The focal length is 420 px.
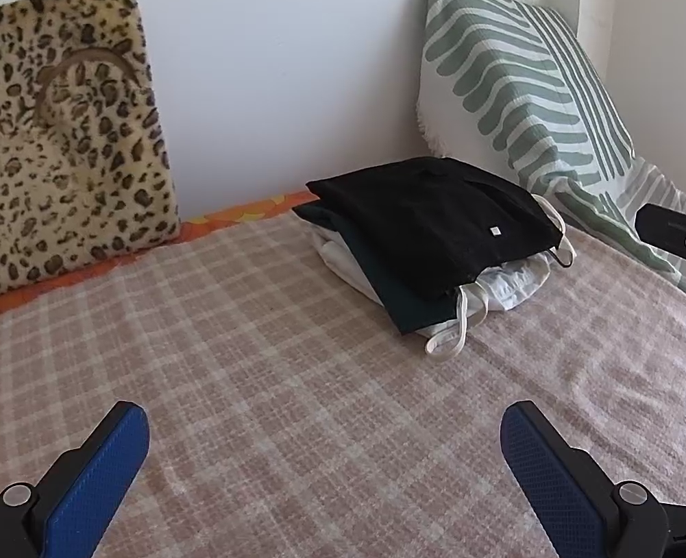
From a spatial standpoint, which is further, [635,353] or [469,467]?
[635,353]

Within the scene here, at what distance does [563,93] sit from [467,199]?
59.2 cm

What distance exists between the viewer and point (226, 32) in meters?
0.542

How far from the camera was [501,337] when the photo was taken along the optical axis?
14.97 inches

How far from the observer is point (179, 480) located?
0.247 metres

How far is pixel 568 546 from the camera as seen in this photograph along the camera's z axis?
6.3 centimetres

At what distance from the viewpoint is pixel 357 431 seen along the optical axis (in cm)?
29.2

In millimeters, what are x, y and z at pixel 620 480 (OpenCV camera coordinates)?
(216, 154, 245)

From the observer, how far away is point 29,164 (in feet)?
1.301

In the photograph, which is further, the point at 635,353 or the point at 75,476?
the point at 635,353

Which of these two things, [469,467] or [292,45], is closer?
[469,467]

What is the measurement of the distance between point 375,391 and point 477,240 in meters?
0.178

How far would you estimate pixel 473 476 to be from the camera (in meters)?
0.260

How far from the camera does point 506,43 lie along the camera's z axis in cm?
69.2

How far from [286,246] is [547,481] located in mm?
449

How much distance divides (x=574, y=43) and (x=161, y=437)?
1208mm

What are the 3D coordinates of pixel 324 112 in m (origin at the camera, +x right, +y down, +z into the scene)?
(-0.031, -0.298, 0.710)
